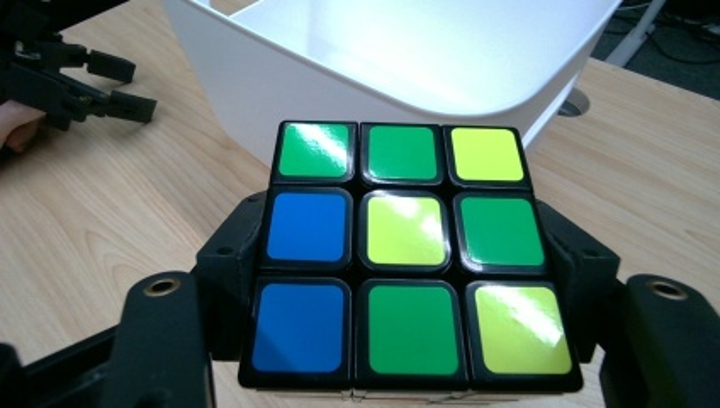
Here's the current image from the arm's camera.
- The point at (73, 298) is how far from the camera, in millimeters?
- about 258 millimeters
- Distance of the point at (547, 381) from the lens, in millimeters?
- about 64 millimeters
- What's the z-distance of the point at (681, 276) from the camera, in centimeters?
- about 25.2 centimeters
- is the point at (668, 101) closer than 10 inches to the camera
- no
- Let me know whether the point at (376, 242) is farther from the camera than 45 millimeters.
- yes
